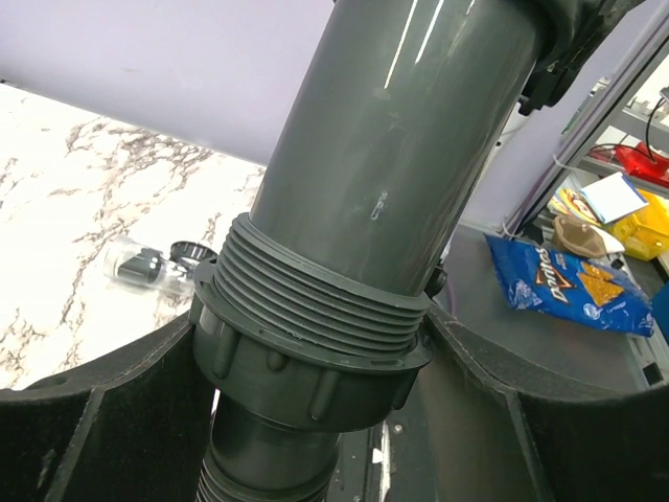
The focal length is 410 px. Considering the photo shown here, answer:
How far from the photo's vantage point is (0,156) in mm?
611

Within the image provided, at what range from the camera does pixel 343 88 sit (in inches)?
3.40

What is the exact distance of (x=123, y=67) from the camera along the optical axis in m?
0.732

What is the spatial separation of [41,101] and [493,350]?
0.892 m

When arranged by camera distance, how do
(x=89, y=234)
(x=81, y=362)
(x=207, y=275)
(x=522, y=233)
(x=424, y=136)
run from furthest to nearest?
(x=522, y=233) > (x=89, y=234) > (x=81, y=362) > (x=207, y=275) > (x=424, y=136)

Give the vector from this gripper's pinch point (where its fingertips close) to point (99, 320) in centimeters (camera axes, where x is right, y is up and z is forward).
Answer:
(-27.7, -5.8, 33.5)

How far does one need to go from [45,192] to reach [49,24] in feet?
1.100

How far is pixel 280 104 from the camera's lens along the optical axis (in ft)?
2.414

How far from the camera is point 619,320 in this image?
70.1 cm

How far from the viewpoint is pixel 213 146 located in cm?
81.6

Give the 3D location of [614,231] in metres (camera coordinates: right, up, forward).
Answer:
(1.781, 0.157, 2.607)

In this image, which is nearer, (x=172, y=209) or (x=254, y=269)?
(x=254, y=269)

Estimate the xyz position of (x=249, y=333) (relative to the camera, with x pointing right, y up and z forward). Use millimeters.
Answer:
(-19, -17, 88)

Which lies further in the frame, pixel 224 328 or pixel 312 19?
pixel 312 19

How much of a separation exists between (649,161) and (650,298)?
1.452 m

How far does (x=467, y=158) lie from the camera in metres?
0.093

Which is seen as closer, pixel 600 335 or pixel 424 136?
pixel 424 136

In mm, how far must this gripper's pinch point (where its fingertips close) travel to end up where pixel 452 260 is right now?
615

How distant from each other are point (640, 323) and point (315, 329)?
821 millimetres

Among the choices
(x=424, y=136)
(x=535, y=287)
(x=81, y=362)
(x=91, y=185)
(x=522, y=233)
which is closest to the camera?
(x=424, y=136)

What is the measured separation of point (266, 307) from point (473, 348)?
50mm

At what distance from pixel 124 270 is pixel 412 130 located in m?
0.501

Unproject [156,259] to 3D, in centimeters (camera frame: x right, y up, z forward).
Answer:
(-22.7, -0.5, 51.0)

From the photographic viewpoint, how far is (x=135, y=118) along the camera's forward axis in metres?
0.798

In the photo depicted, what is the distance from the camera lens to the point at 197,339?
106 millimetres

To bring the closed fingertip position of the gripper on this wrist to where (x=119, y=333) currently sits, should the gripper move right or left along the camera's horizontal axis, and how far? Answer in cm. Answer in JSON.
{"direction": "left", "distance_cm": 25.1}

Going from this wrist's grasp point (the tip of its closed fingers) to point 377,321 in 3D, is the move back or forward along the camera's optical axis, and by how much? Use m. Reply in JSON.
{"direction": "back", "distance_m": 0.058}
